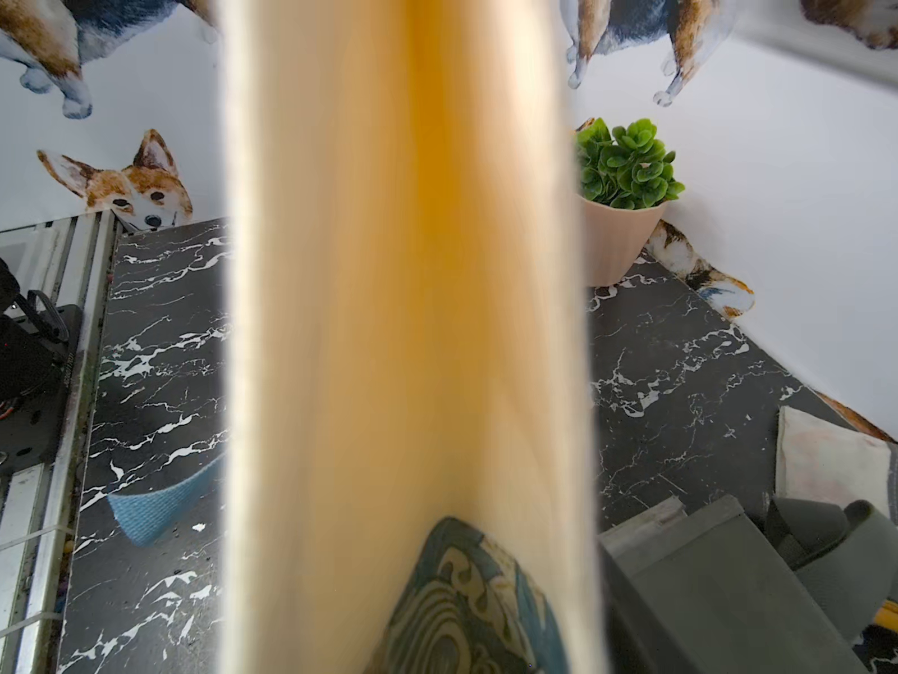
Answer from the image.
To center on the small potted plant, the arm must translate right.
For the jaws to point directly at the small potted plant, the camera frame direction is up.
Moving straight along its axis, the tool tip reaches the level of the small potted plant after 38.6 centimeters.
